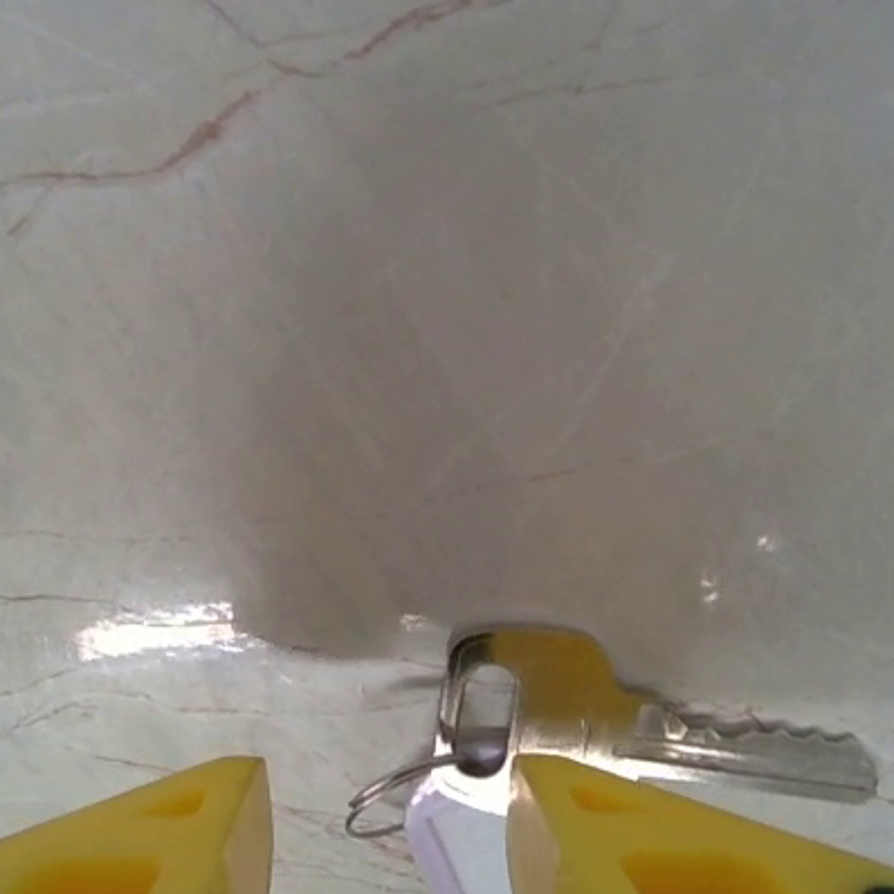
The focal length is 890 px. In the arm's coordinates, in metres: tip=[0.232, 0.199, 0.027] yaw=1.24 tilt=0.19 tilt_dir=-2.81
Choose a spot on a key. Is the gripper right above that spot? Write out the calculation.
Key: at (663, 731)
Going straight down, the gripper lands at: (401, 709)
Offset right in the image ≈ 0.032 m
Offset up in the image ≈ -0.002 m
Image right, in the arm's axes = (cos(yaw), sin(yaw)) = (cos(1.24), sin(1.24)) = (0.325, 0.946)
Image up, in the arm's axes = (-sin(yaw), cos(yaw)) = (-0.946, 0.325)
Move = offset right · image right + offset up · image up = 0.032 · (0.325, 0.946) + (-0.002) · (-0.946, 0.325) = (0.012, 0.030) m
New position = tip + move = (0.232, 0.199) + (0.012, 0.030) = (0.244, 0.229) m
Distance to move = √(0.012² + 0.030²) = 0.032 m
Lined up (within 0.02 m)? 0.032 ≥ 0.02, so no
